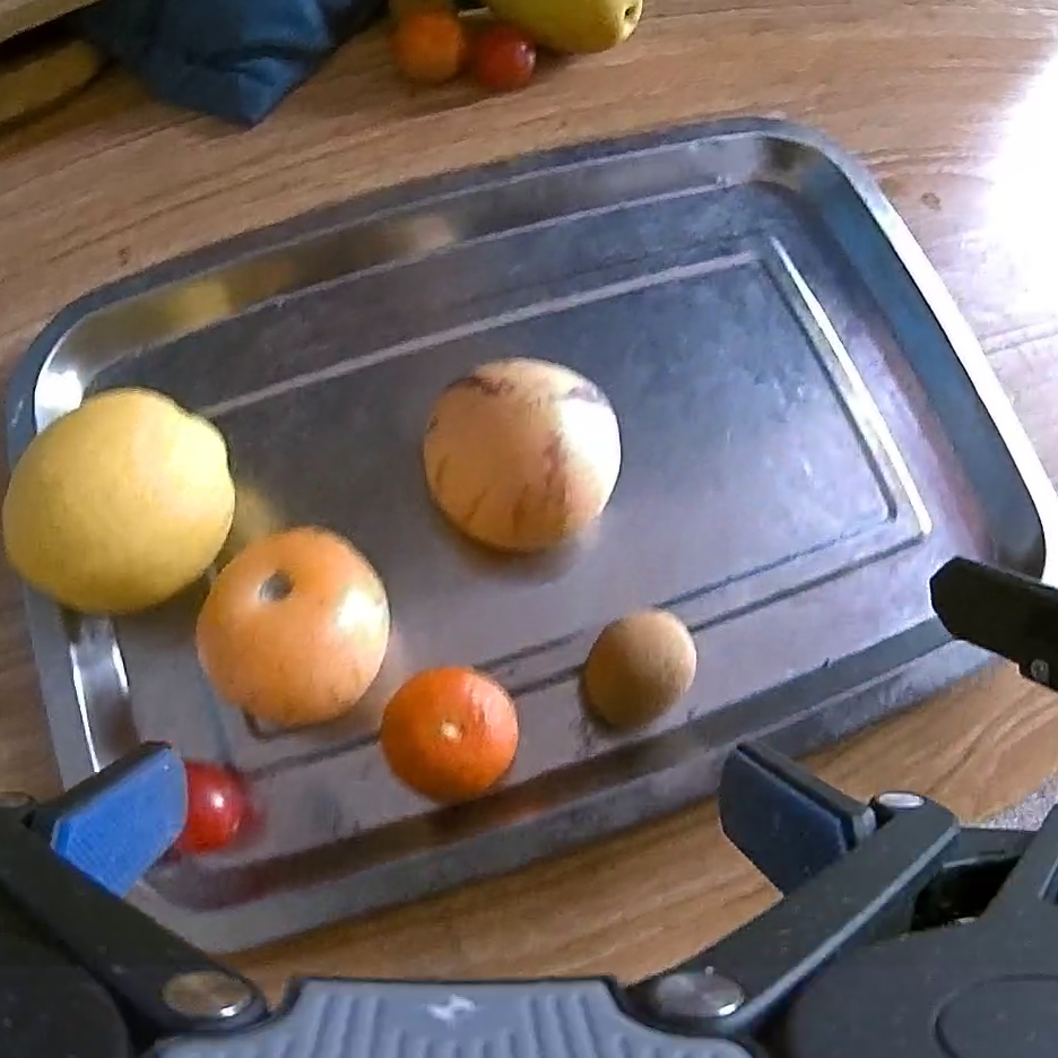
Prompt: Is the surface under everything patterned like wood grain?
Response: Yes, it is.

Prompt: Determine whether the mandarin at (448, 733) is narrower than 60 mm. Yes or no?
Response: yes

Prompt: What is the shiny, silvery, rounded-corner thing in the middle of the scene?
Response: A metal tray

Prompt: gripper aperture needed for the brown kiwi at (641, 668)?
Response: 32 mm

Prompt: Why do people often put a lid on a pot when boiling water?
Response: A lid traps heat, so the water comes to a boil faster.

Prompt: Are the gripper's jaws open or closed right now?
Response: Open

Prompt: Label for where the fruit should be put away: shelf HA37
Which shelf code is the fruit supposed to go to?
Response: HA37

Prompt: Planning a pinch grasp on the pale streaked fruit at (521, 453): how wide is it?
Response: 50 mm

